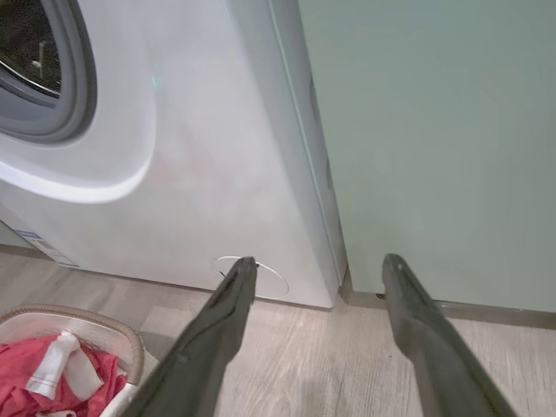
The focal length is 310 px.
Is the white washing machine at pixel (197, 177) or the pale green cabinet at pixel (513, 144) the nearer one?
pale green cabinet
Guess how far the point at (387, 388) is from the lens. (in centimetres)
37.4
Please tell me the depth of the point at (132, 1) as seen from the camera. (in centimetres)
20.6
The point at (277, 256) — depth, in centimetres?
37.9
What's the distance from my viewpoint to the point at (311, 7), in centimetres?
17.3
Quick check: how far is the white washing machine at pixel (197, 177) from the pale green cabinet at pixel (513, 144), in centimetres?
26.7
